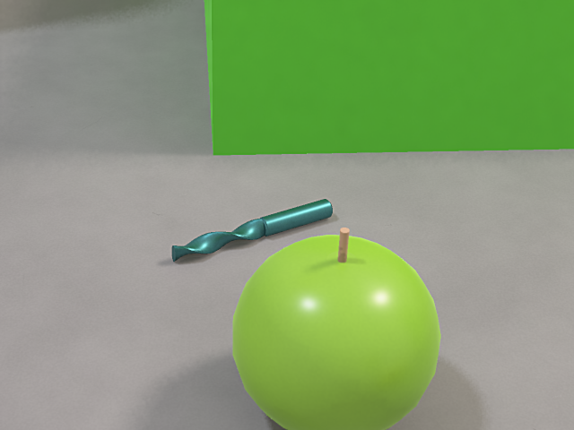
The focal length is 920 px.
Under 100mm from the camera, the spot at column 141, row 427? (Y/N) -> N.
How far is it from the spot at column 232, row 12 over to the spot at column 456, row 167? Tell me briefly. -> approx 119mm
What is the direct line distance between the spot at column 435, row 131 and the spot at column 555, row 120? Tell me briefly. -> Estimated: 54mm.
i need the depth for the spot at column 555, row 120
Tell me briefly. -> 410mm.
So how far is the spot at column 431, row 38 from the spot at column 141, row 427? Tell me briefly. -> 203mm
